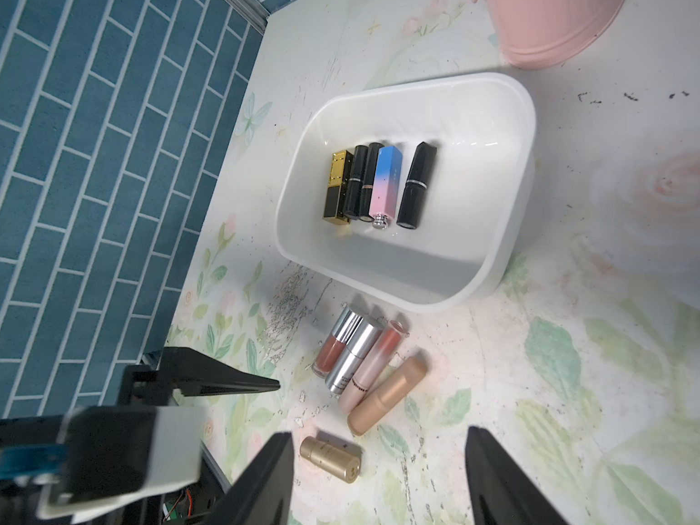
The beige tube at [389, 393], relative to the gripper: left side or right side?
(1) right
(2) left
(1)
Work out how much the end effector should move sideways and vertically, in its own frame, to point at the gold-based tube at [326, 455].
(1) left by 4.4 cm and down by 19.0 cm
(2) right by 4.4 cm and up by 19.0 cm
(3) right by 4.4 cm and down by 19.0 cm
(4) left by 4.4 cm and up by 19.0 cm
(1)
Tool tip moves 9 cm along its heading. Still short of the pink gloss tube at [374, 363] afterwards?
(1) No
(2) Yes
(2)
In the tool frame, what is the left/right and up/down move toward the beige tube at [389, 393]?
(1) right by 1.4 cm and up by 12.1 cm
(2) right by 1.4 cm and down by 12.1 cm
(2)
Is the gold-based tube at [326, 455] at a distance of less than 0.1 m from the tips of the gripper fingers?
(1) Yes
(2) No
(2)
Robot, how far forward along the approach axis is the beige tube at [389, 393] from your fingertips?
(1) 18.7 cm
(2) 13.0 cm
(2)
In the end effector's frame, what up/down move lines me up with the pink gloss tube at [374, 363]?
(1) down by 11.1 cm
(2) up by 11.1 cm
(1)
